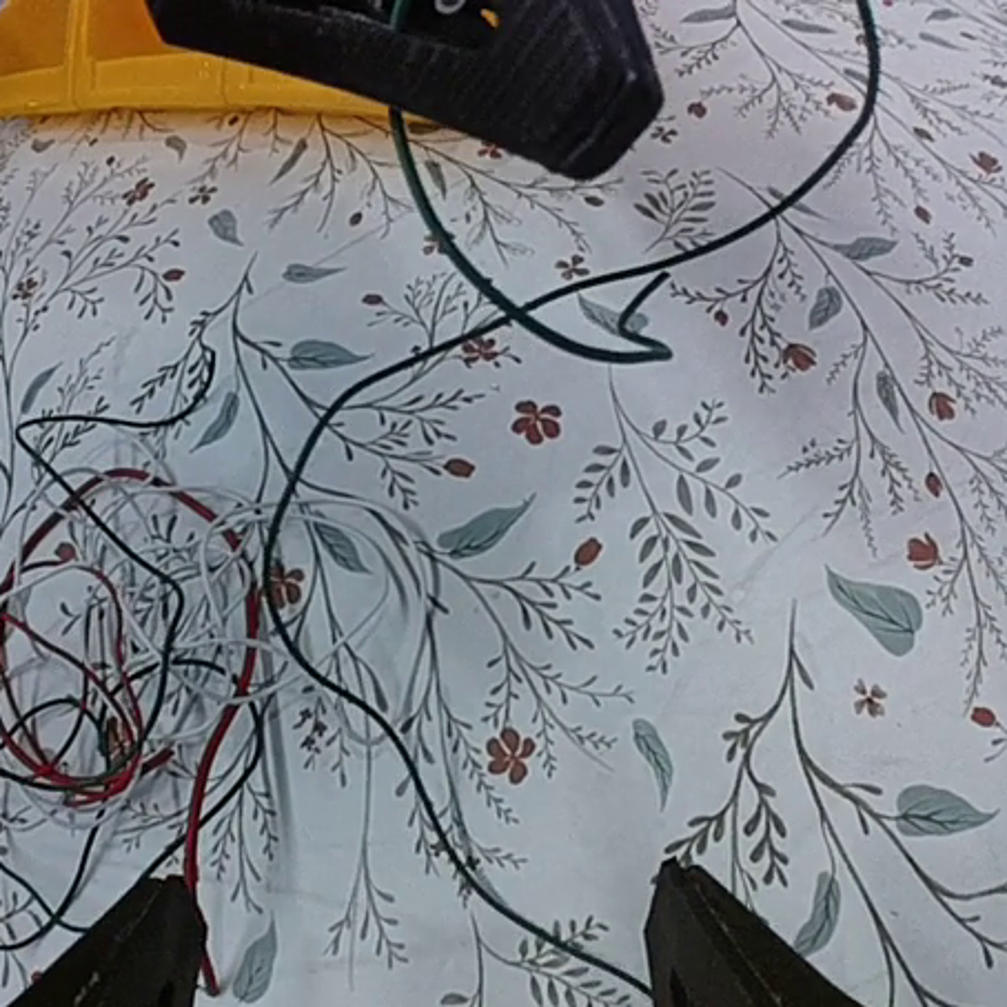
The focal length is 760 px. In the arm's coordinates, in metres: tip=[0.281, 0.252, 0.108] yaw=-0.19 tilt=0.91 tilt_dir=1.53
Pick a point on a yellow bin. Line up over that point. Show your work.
Yellow bin: pixel (83, 56)
Spot straight below the gripper: (494, 890)
Error right in the picture: about -0.193 m
Error up in the picture: about 0.402 m
Picture right, in the arm's axes = (cos(yaw), sin(yaw)) = (cos(-0.19), sin(-0.19)) = (0.982, -0.189)
Picture up, in the arm's axes = (-sin(yaw), cos(yaw)) = (0.189, 0.982)
Move = error right * picture right + error up * picture up = -0.193 * (0.982, -0.189) + 0.402 * (0.189, 0.982) = (-0.114, 0.431) m
Goal = tip + move = (0.281, 0.252) + (-0.114, 0.431) = (0.167, 0.683) m
Length of the move = sqrt((-0.114)^2 + 0.431^2) = 0.446 m
Lined up to begin with (within 0.02 m)? 0.446 >= 0.02, so no
